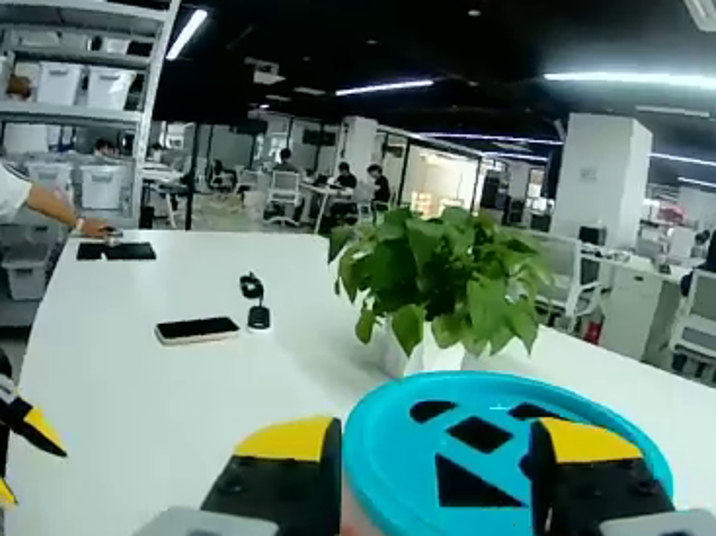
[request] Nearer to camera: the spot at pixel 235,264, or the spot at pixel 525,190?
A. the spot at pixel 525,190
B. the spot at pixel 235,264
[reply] B. the spot at pixel 235,264
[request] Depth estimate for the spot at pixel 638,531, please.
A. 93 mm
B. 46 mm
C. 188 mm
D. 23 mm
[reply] B. 46 mm
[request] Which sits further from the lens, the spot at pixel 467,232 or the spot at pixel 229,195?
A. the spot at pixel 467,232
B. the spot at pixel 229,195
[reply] B. the spot at pixel 229,195
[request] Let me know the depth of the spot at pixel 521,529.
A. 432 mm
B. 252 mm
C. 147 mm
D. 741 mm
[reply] C. 147 mm
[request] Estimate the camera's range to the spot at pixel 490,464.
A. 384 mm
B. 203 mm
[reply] B. 203 mm
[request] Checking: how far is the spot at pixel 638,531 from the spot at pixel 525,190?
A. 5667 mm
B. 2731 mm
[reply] A. 5667 mm
